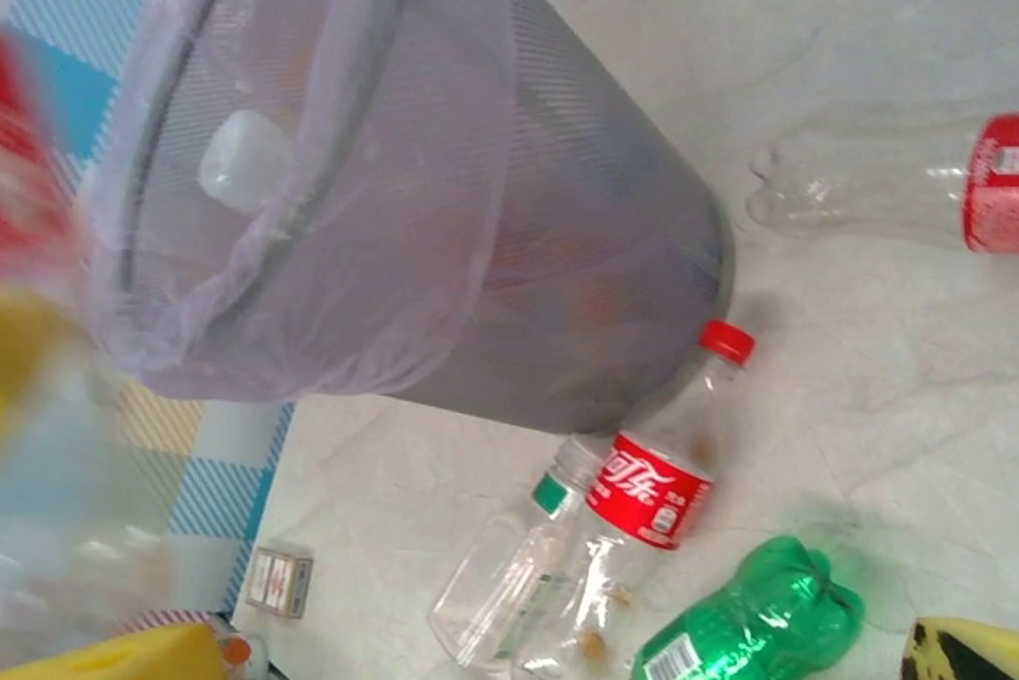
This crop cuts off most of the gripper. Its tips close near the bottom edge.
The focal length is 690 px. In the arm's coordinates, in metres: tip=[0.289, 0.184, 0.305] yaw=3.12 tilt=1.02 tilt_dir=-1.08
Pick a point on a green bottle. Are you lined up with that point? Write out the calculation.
Green bottle: pixel (779, 623)
Going straight down, the gripper lands at: (970, 659)
Offset right in the image: about -0.065 m
Offset up in the image: about 0.018 m
Image right, in the arm's axes = (cos(yaw), sin(yaw)) = (cos(3.12), sin(3.12)) = (-1.000, 0.022)
Image up, in the arm's axes = (-sin(yaw), cos(yaw)) = (-0.022, -1.000)
Move = offset right * image right + offset up * image up = -0.065 * (-1.000, 0.022) + 0.018 * (-0.022, -1.000) = (0.065, -0.019) m
Target = tip + move = (0.289, 0.184) + (0.065, -0.019) = (0.354, 0.165) m
Distance to move = sqrt(0.065^2 + (-0.019)^2) = 0.068 m
Lined up (within 0.02 m)? 0.068 >= 0.02, so no
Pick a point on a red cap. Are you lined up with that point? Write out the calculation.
Red cap: pixel (722, 339)
Going straight down, the gripper lands at: (970, 659)
Offset right in the image: about -0.081 m
Offset up in the image: about 0.169 m
Image right, in the arm's axes = (cos(yaw), sin(yaw)) = (cos(3.12), sin(3.12)) = (-1.000, 0.022)
Image up, in the arm's axes = (-sin(yaw), cos(yaw)) = (-0.022, -1.000)
Move = offset right * image right + offset up * image up = -0.081 * (-1.000, 0.022) + 0.169 * (-0.022, -1.000) = (0.077, -0.171) m
Target = tip + move = (0.289, 0.184) + (0.077, -0.171) = (0.366, 0.013) m
Distance to move = sqrt(0.077^2 + (-0.171)^2) = 0.188 m
Lined up (within 0.02 m)? 0.188 >= 0.02, so no
